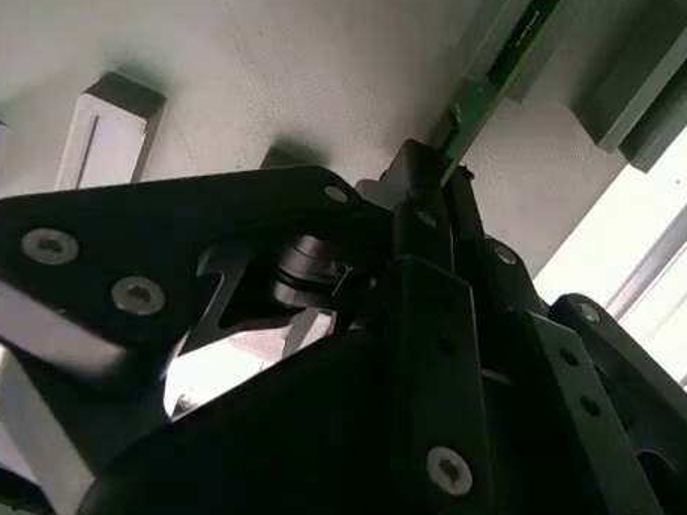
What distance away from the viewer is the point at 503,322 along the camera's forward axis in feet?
0.35

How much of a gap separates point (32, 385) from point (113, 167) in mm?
99

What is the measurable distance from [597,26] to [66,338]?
0.13 m

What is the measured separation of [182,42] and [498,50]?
0.08 m

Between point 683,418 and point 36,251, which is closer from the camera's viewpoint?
point 36,251

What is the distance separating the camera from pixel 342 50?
14.5 centimetres

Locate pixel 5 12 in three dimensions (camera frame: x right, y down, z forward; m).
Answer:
(-0.084, -0.061, 0.148)

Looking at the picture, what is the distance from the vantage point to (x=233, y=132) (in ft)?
0.53

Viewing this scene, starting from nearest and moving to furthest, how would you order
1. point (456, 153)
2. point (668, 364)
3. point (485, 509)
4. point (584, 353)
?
point (485, 509)
point (584, 353)
point (456, 153)
point (668, 364)

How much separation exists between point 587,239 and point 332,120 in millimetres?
88

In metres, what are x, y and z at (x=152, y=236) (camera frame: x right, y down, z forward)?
(-0.027, -0.003, 0.087)

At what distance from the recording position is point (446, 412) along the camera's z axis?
74 mm

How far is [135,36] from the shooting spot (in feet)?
0.49

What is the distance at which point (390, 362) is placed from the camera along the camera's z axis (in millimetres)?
81

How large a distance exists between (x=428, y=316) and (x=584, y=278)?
11.9 centimetres

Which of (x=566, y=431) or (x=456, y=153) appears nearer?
(x=566, y=431)

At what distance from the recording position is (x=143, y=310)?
76 mm

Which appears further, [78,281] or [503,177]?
[503,177]

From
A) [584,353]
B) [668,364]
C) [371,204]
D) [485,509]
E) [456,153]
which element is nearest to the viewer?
[485,509]

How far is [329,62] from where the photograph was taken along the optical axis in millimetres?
147

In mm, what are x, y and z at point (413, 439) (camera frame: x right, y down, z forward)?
(8, 20, 68)

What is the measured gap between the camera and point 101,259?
8.0cm
